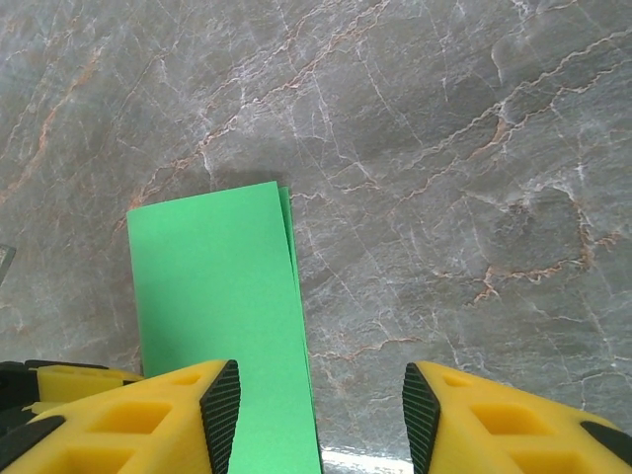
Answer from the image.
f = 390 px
**Question:** Guess how far pixel 285,401 is from the lens.
**Answer:** Roughly 17.1 centimetres

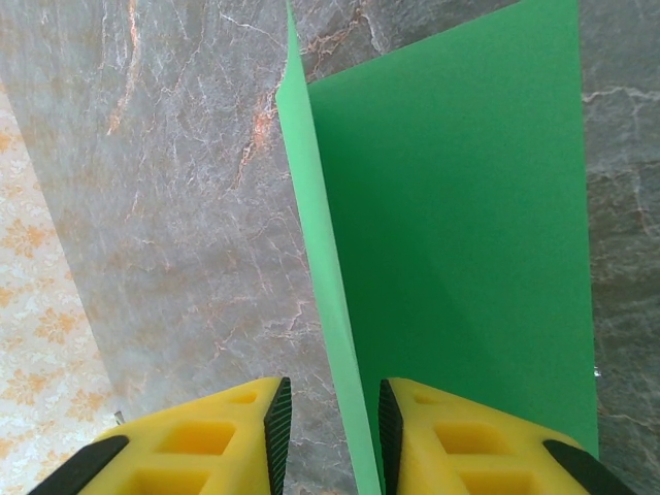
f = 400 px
**Question:** Guess how far pixel 375,108 is from the lens.
**Answer:** Roughly 11.1 centimetres

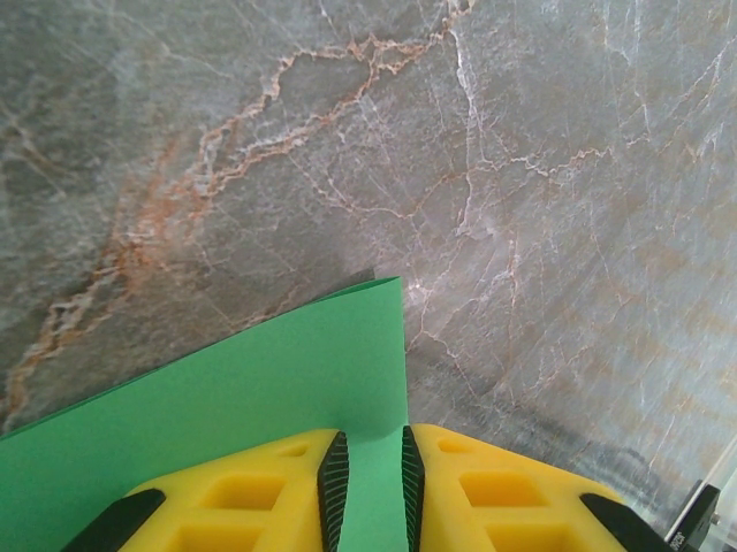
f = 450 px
**Question:** Guess how far pixel 350,67 is from the lens.
**Answer:** Roughly 7.1 centimetres

